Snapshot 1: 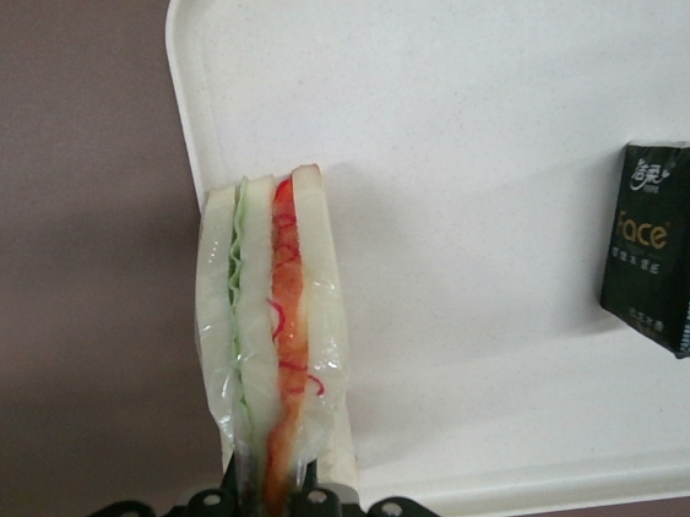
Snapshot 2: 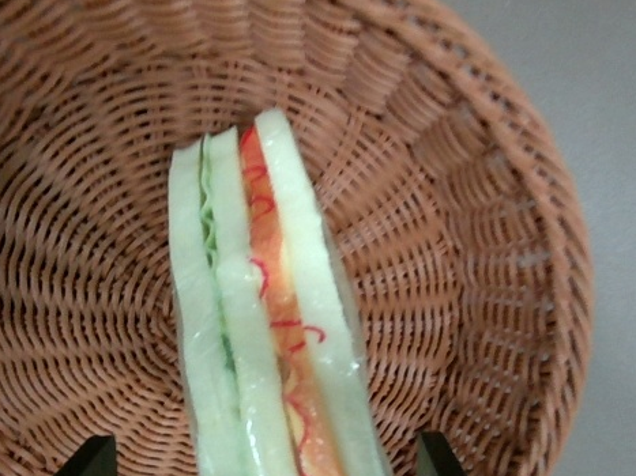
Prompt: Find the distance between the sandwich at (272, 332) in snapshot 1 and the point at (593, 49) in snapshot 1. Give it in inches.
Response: 7.0

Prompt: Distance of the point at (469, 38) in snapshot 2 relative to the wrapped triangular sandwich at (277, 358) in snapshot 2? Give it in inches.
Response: 4.7

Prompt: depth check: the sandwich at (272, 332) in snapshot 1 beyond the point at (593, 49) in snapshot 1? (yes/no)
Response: No

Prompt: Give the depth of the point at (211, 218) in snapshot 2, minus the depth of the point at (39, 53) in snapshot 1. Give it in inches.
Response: -1.1

